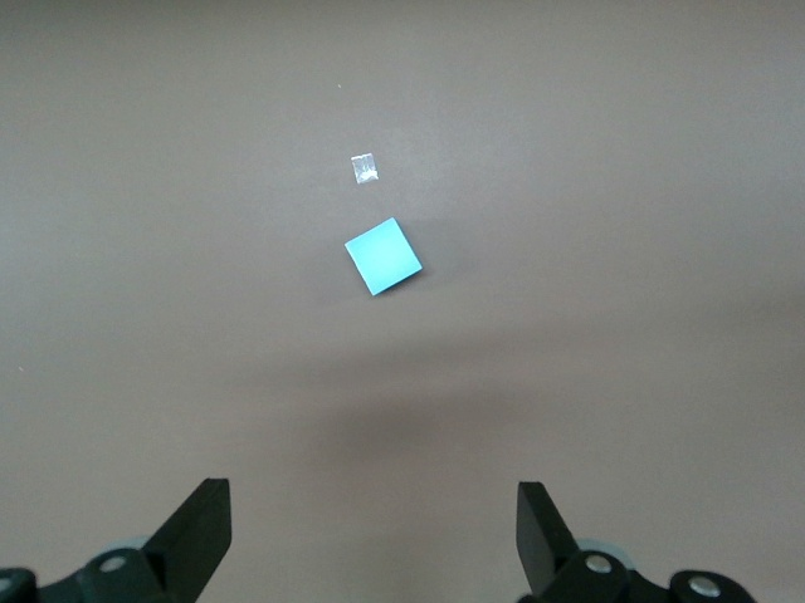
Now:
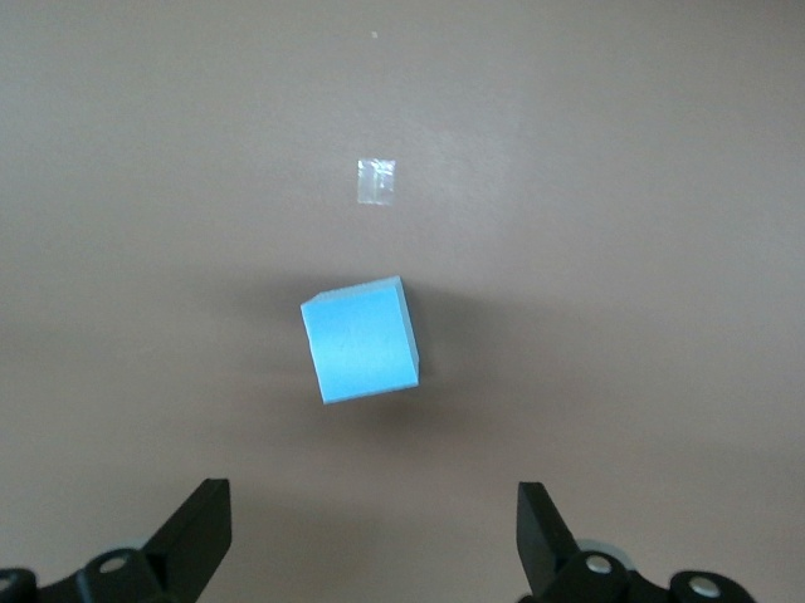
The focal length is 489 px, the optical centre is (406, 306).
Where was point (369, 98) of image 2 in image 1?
[347, 122]
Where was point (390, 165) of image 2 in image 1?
[370, 155]
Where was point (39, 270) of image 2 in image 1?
[182, 282]
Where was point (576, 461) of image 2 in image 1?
[539, 302]
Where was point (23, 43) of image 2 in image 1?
[146, 152]
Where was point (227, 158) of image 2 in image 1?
[275, 181]
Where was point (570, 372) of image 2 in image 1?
[515, 247]
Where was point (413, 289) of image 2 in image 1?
[404, 224]
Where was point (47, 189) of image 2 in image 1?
[176, 231]
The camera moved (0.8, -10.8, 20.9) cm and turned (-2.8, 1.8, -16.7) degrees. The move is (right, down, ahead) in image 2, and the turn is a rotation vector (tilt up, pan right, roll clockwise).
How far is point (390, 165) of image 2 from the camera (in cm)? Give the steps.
Match in image 1: (370, 155)
Lens distortion: small
With the camera's turn undone = (370, 155) rotated by (2.8, -1.8, 16.7) degrees = (403, 122)
Disparity in y = 122 - 165 = -43 px
Pixels from centre = 122 - 306 = -184 px
Depth = (focal length * move down - pixels from centre * move ahead) / disparity = (489 * (-10.8) - (-184) * 20.9) / (-43) = (-5281.2 - (-3845.6)) / (-43) = -1435.6 / (-43) = 33.4 cm
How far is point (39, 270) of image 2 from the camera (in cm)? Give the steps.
Match in image 1: (182, 282)
Lens distortion: small
With the camera's turn undone = (182, 282) rotated by (2.8, -1.8, 16.7) degrees = (182, 191)
Disparity in x = 182 - 39 = 143 px
Pixels from centre = 182 - 406 = -224 px
Depth = (focal length * move right - pixels from centre * move ahead) / disparity = (489 * 0.8 - (-224) * 20.9) / 143 = (391.2 - (-4681.6)) / 143 = 5072.8 / 143 = 35.5 cm
